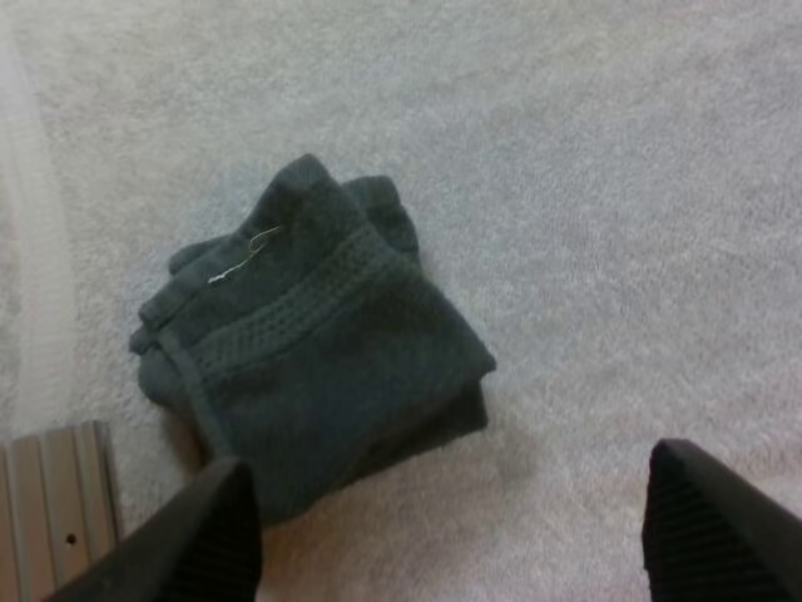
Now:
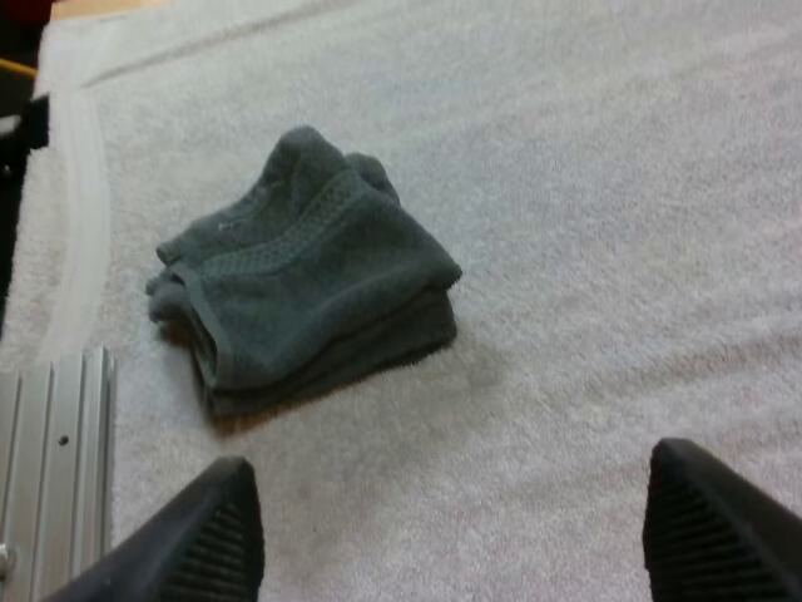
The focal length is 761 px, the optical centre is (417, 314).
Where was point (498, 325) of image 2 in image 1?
[529, 401]
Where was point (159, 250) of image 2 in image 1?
[141, 313]
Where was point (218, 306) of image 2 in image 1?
[227, 414]
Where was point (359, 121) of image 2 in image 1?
[356, 85]
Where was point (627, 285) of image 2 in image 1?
[670, 358]
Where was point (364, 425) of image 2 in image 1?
[390, 521]
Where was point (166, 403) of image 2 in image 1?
[171, 482]
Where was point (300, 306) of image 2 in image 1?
[317, 401]
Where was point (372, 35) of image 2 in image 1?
out of view
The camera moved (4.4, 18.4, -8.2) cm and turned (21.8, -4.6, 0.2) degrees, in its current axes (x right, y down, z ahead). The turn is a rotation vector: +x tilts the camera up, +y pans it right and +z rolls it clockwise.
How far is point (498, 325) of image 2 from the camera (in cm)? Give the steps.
Match in image 1: (529, 401)
Lens distortion: small
Corrected for the turn = (529, 401) rotated by (-21.8, 4.6, -0.2) degrees = (613, 728)
Parallax in y = 728 - 325 = 403 px
Pixels from centre = 728 - 314 = 414 px
Depth = (focal length * move down - pixels from centre * move ahead) / parallax = (761 * 18.4 - 414 * (-8.2)) / 403 = (14002.4 - (-3394.8)) / 403 = 17397.2 / 403 = 43.2 cm
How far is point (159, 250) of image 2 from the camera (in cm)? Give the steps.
Match in image 1: (141, 313)
Lens distortion: small
Corrected for the turn = (141, 313) rotated by (-21.8, 4.6, -0.2) degrees = (192, 614)
Parallax in y = 614 - 250 = 364 px
Pixels from centre = 614 - 314 = 300 px
Depth = (focal length * move down - pixels from centre * move ahead) / parallax = (761 * 18.4 - 300 * (-8.2)) / 364 = (14002.4 - (-2460)) / 364 = 16462.4 / 364 = 45.2 cm
